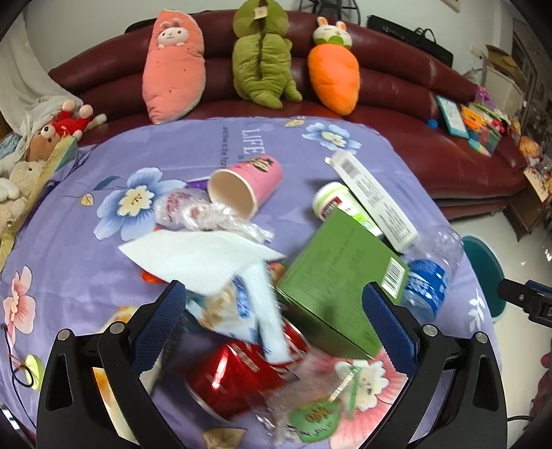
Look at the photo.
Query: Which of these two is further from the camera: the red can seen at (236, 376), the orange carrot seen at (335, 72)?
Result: The orange carrot.
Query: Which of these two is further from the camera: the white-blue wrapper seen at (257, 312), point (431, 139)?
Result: Point (431, 139).
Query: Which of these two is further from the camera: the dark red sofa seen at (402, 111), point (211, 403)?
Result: The dark red sofa seen at (402, 111).
